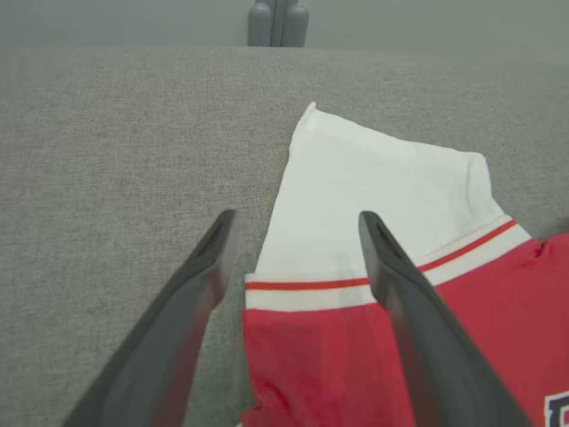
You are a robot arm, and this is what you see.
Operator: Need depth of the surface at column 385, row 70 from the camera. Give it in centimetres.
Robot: 23.9 cm
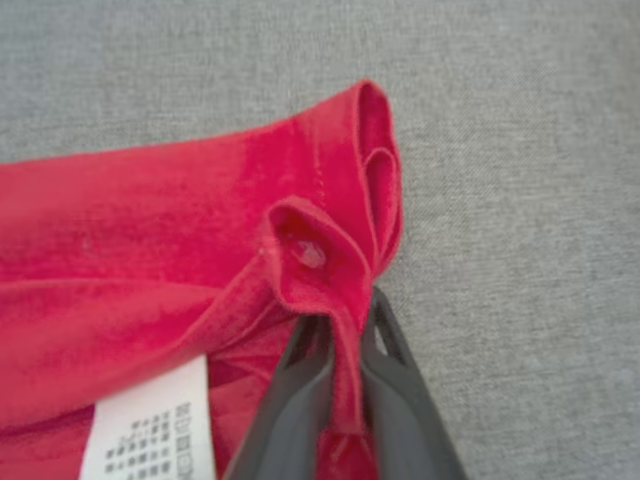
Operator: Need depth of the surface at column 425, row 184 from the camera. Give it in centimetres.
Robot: 12.4 cm
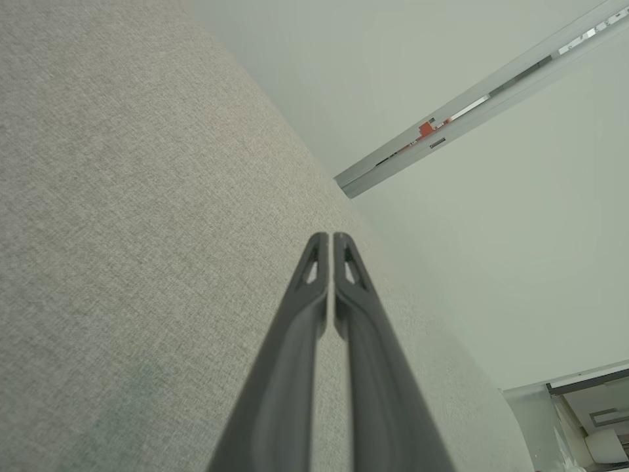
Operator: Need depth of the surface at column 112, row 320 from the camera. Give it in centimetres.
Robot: 14.7 cm
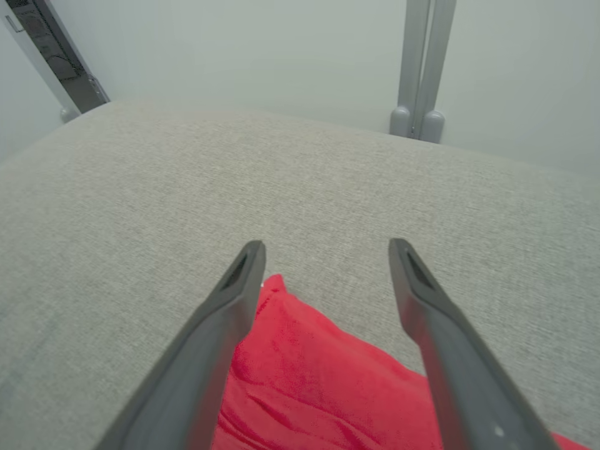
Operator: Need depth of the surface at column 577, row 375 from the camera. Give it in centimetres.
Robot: 16.0 cm
